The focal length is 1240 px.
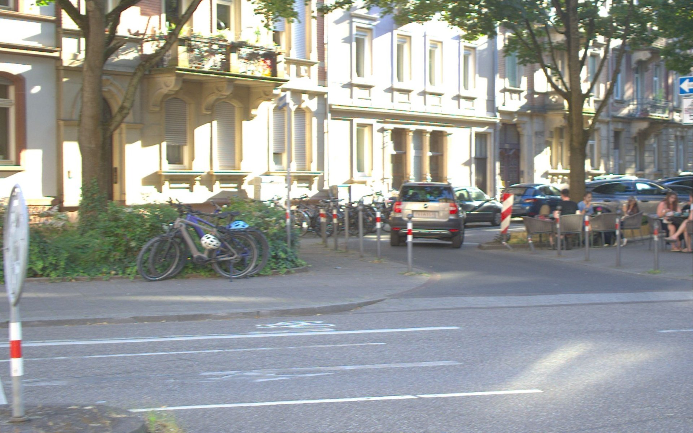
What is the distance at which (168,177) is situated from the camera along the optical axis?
34891 millimetres

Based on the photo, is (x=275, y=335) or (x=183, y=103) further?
(x=183, y=103)

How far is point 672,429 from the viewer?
7.73 meters

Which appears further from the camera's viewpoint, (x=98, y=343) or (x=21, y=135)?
(x=21, y=135)

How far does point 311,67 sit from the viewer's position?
4034 cm

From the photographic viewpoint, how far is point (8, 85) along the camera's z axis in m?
31.1

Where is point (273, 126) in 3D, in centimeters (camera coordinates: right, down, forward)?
(-221, -268, 3876)

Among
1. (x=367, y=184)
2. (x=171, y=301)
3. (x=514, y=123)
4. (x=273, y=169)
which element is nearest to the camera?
(x=171, y=301)

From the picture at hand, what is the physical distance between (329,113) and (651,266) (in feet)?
65.3

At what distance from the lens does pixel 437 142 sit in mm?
47035

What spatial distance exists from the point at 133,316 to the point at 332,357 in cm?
451

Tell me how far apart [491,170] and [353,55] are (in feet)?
35.6

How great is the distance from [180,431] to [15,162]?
80.8ft

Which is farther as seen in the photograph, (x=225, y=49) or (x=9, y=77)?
(x=225, y=49)

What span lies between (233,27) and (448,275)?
797 inches

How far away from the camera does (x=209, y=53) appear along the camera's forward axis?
34919 mm

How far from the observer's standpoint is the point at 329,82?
135 ft

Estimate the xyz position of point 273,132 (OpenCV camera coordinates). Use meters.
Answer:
(-2.22, -2.49, 38.82)

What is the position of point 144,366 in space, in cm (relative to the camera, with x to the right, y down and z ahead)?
(-173, 132, 1069)

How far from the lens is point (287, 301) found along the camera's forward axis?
1661 cm

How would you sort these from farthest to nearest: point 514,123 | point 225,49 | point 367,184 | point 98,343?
point 514,123 > point 367,184 > point 225,49 > point 98,343

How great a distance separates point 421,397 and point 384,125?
3548 cm

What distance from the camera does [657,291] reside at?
1853 cm
